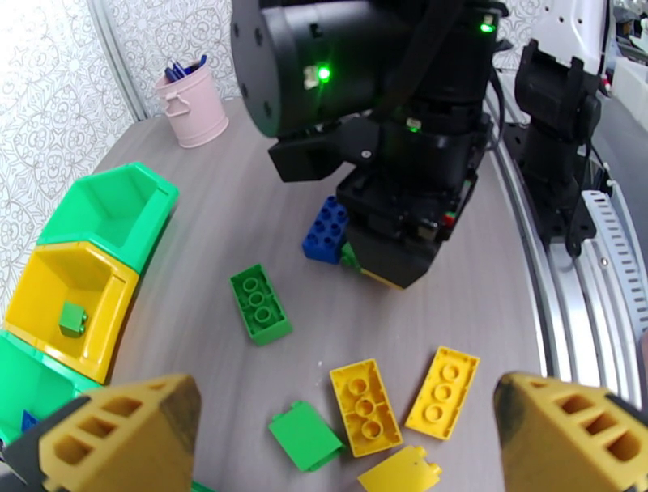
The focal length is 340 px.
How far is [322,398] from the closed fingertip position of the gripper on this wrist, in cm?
15.3

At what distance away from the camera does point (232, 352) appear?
10.15 inches

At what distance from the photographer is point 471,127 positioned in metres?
0.15

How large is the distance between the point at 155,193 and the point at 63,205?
0.523ft

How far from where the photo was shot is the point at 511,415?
0.08 meters

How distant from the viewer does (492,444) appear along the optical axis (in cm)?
18.0

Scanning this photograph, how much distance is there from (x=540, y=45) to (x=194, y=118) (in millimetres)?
456

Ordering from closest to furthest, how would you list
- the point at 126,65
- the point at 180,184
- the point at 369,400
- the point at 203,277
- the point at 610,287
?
the point at 369,400, the point at 610,287, the point at 203,277, the point at 180,184, the point at 126,65

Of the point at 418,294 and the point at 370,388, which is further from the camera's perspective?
the point at 418,294

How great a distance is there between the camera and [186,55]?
574mm

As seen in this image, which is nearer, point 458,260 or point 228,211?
point 458,260

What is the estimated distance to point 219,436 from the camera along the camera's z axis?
0.690 ft

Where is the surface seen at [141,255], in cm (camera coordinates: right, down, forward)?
(-20.2, 2.0, 29.8)

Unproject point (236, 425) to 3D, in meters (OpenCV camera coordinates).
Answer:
(-0.078, 0.144, 0.217)

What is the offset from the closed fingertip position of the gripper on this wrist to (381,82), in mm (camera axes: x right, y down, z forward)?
(12, -102, 19)

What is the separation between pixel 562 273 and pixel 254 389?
0.918 feet

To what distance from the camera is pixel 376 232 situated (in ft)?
0.67

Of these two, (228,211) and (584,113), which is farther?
(228,211)

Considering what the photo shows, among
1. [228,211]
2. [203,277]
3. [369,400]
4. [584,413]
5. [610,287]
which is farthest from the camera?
[228,211]

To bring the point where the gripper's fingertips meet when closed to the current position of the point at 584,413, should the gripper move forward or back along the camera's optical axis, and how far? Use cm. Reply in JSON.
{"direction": "back", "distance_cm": 3.5}

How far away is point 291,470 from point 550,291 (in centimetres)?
25.1

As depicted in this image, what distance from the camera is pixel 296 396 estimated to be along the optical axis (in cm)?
22.8

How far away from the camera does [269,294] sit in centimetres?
27.0

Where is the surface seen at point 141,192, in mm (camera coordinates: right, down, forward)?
(-247, -54, 362)

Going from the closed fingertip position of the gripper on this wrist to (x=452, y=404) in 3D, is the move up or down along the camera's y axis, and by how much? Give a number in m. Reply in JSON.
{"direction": "down", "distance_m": 0.066}

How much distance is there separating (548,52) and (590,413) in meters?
0.28

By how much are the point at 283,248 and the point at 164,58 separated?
57.4 centimetres
